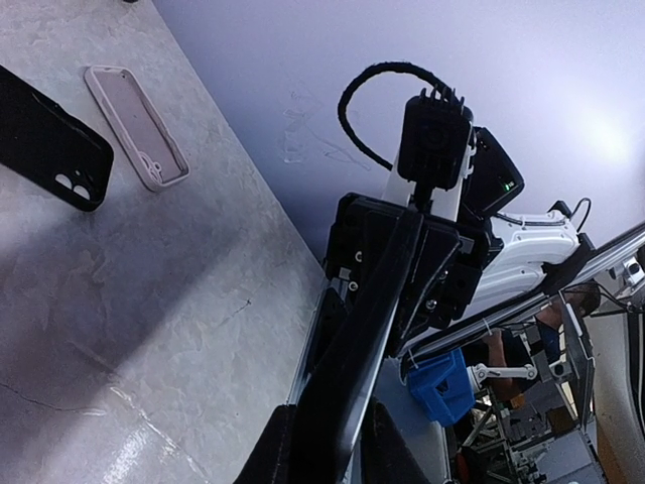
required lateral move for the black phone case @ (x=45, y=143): left
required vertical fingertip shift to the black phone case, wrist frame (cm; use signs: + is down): -6.5
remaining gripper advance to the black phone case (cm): 15.0
